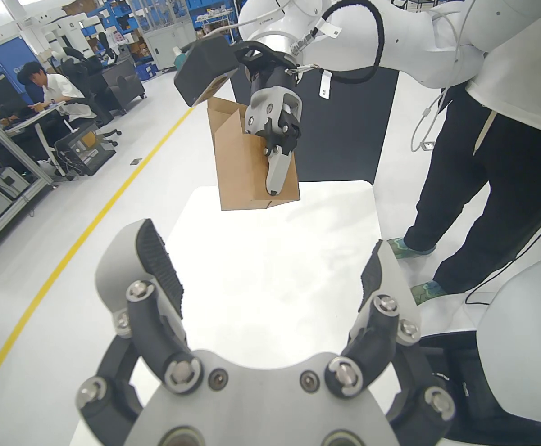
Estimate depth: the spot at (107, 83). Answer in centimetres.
319.4
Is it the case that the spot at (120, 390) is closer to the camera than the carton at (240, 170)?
yes
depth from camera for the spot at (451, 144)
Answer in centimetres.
62.3
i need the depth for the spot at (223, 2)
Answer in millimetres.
5021
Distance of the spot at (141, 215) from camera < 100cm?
no
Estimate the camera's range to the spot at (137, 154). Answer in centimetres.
251.9
